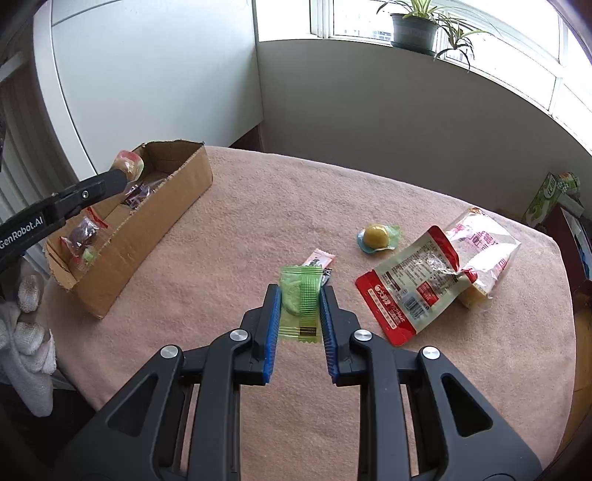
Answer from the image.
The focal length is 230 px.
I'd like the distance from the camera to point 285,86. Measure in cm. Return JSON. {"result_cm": 65.9}
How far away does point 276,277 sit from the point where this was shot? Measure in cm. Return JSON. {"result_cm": 21.5}
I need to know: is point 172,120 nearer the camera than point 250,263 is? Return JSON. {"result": false}
